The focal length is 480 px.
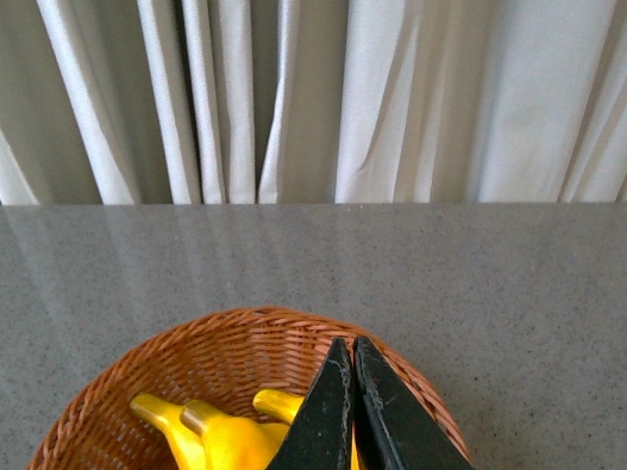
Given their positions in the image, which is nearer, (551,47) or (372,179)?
(551,47)

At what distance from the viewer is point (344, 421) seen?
0.237 ft

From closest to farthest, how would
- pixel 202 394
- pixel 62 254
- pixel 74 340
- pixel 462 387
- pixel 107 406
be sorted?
pixel 107 406 < pixel 202 394 < pixel 462 387 < pixel 74 340 < pixel 62 254

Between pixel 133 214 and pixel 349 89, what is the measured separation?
12.24 inches

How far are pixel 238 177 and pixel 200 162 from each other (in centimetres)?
5.3

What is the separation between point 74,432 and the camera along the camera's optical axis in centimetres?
27.4

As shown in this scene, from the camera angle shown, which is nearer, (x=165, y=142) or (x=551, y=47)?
(x=551, y=47)

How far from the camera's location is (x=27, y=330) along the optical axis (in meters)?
0.433

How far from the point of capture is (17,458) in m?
0.325

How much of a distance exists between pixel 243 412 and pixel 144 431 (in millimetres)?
69

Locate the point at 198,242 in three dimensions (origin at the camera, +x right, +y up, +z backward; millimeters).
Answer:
(-134, -8, -550)

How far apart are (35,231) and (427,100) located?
0.494m

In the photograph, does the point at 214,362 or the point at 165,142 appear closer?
the point at 214,362

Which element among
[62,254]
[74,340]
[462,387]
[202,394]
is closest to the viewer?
[202,394]

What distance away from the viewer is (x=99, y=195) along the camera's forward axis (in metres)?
0.659

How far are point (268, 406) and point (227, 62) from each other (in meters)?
0.367

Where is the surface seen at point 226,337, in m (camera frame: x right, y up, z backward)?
(-0.063, -0.075, -0.343)

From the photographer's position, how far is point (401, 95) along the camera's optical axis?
1.709 ft

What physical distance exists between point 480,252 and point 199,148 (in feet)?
1.182

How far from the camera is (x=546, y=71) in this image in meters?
0.512

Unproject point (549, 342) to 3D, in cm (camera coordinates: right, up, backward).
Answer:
(20.7, -9.4, -41.2)

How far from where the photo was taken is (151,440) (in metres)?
0.314

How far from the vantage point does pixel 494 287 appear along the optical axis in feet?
1.559
